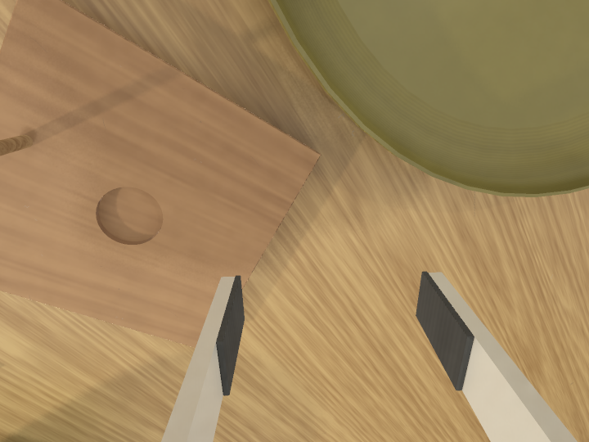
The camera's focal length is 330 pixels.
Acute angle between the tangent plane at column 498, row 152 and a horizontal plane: 25°
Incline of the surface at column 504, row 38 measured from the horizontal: 0°
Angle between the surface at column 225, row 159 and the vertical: 90°
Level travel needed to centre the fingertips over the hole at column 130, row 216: 6 centimetres
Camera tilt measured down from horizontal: 66°
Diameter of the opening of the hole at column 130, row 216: 2 centimetres
